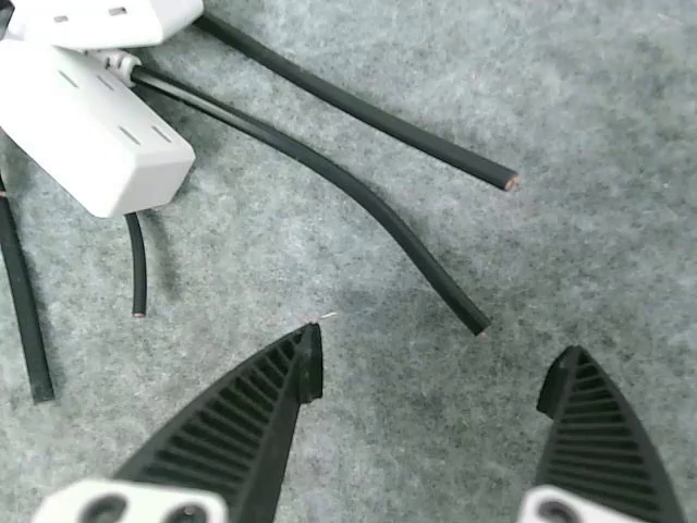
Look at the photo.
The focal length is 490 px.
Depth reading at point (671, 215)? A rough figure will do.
Approximately 14 cm
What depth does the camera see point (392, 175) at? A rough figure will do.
Approximately 15 cm
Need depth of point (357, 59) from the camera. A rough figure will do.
Approximately 15 cm
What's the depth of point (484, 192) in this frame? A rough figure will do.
Approximately 15 cm
